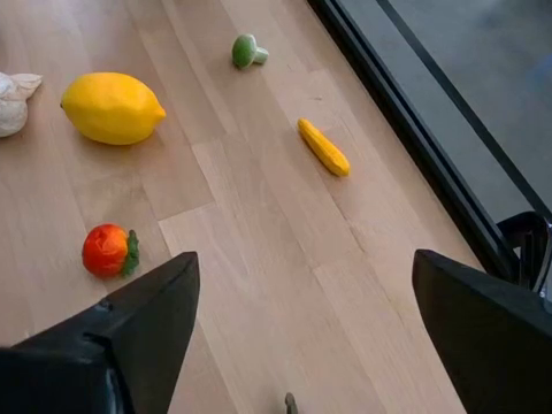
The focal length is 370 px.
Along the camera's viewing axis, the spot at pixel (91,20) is 13.3 inches out.
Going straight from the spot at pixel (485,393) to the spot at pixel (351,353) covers 8.3 inches.
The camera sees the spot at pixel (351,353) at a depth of 10.8 inches.
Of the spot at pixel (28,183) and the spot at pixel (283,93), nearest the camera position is the spot at pixel (28,183).
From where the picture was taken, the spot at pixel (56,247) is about 9.9 inches away.
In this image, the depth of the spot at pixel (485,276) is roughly 3.4 inches.
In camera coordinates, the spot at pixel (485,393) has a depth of 3.0 inches.
